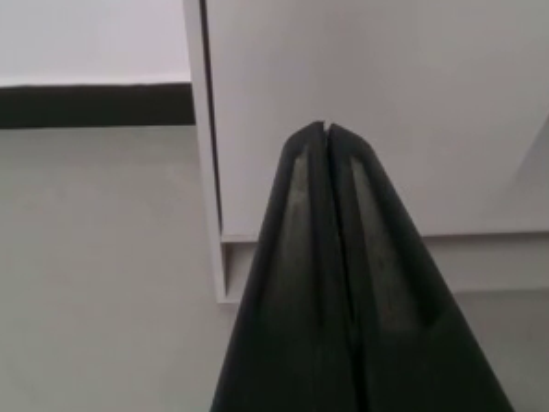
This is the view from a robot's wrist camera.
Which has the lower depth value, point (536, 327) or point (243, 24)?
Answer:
point (243, 24)
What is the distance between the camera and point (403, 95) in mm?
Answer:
~443 mm
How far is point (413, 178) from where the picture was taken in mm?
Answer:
~528 mm
